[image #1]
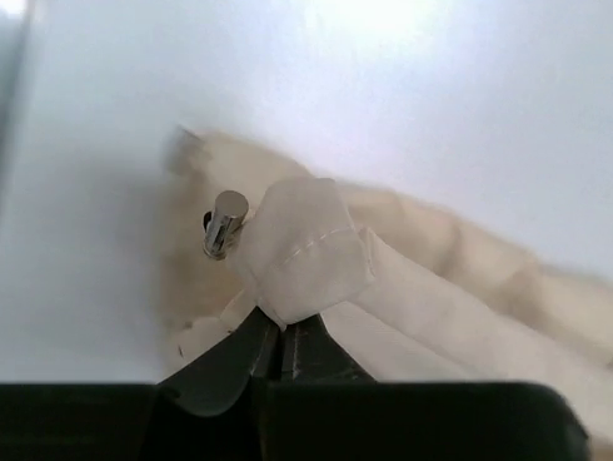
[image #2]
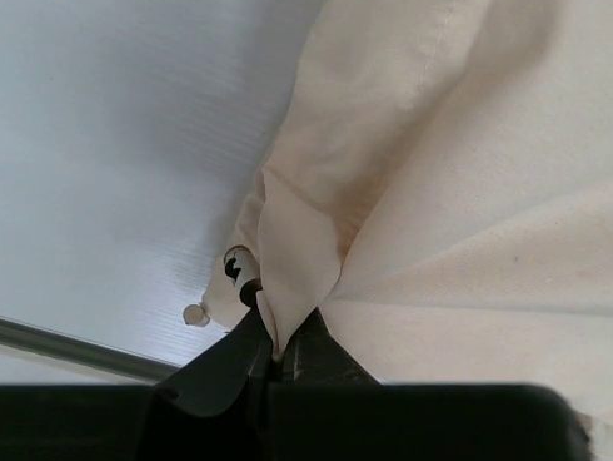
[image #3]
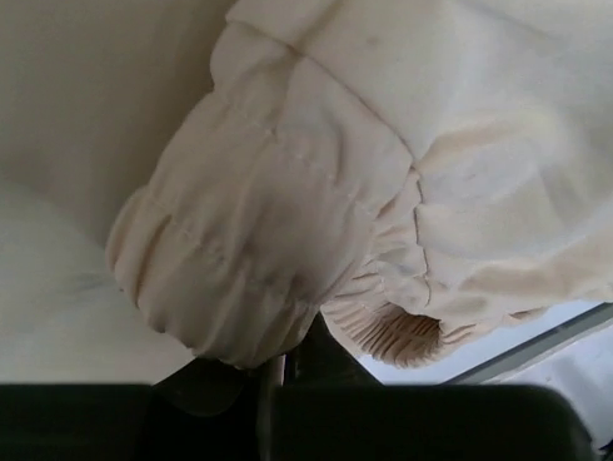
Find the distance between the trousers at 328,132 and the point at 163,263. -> 41 mm
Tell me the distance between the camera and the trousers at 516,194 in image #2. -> 171 mm
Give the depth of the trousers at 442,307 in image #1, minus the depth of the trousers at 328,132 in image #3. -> 203 mm
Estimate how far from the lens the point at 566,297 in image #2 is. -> 199 mm
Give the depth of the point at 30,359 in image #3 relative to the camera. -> 166 mm
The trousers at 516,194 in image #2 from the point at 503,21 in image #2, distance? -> 57 mm
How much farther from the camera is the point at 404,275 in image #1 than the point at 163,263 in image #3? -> 194 mm
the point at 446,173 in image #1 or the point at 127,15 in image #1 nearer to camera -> the point at 127,15 in image #1
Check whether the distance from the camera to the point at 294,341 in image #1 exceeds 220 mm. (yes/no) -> no
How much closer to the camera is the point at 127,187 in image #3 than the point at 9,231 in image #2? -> 89 mm
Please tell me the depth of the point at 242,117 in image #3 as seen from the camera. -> 93 mm
